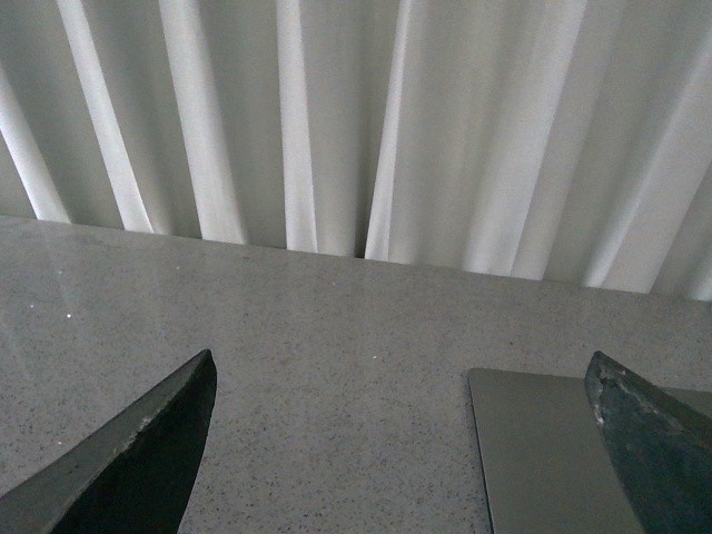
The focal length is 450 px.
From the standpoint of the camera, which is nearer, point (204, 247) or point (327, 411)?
point (327, 411)

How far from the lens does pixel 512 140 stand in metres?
0.567

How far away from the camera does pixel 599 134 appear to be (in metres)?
0.561

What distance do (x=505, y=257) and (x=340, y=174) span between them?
0.894 feet

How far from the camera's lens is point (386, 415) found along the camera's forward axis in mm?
436

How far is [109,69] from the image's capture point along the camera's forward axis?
1.892ft

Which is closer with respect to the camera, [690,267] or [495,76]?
[495,76]

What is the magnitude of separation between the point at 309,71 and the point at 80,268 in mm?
426

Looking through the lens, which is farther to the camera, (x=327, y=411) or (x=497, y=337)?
(x=497, y=337)

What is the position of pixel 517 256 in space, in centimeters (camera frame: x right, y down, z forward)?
(23.9, -2.7, 65.4)

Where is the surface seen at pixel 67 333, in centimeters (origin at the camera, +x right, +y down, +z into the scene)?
(-33.6, 6.8, 51.3)

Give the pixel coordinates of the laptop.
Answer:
[534,446]

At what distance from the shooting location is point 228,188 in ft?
2.149

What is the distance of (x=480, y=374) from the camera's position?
489mm

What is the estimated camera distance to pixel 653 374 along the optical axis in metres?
0.511

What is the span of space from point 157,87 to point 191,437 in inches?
26.00

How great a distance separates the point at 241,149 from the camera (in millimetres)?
639

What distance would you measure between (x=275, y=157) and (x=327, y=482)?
0.451 m
